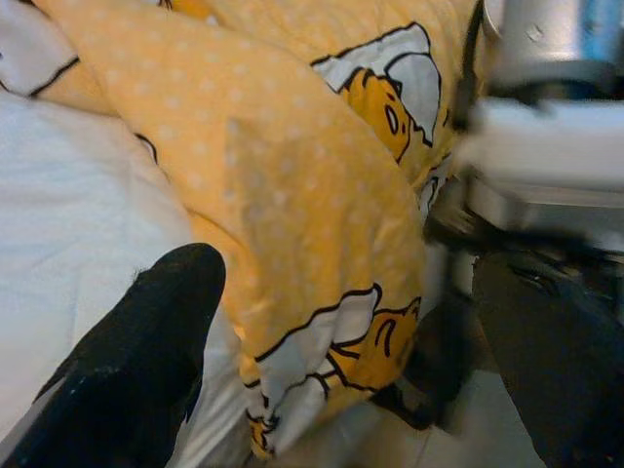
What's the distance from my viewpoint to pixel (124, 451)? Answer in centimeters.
6 centimeters
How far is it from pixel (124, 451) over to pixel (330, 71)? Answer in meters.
0.39 meters
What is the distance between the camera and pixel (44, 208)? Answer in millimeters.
302 millimeters
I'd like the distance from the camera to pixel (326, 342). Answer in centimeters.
38 centimeters
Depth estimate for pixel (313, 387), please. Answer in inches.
15 inches
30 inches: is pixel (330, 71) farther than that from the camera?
no
